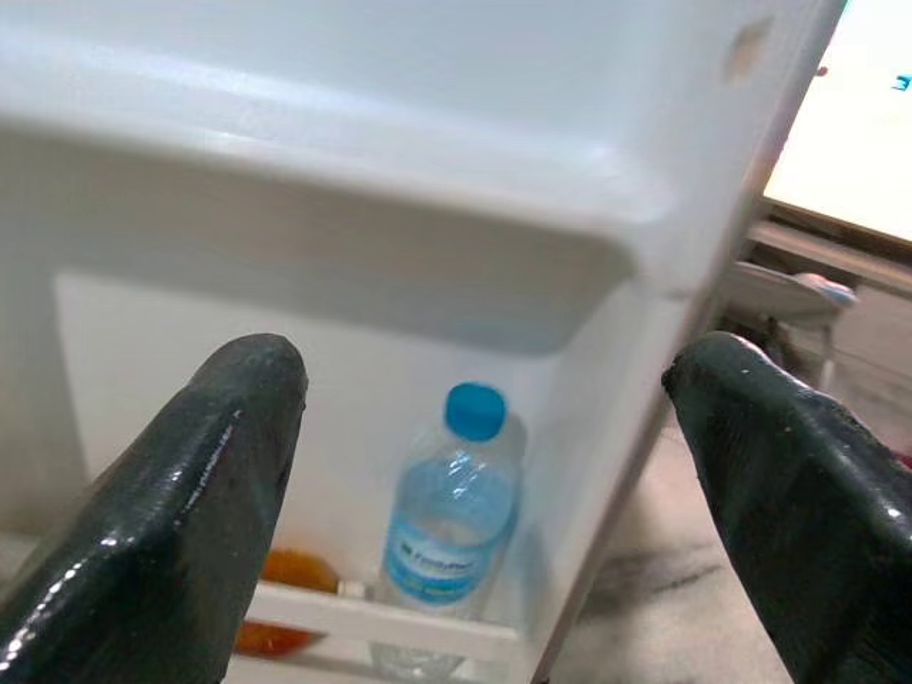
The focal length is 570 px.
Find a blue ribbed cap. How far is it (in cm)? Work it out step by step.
Location: (476, 406)
Edge pixels: (445, 412), (505, 412)
Apparent size = 505 - 445 = 60 px
Real size: about 2.8 cm
Depth = focal length * real size / apparent size = 570 * 2.8 / 60 = 26.6 cm
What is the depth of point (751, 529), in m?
0.077
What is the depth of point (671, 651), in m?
0.754
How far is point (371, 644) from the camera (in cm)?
32.3
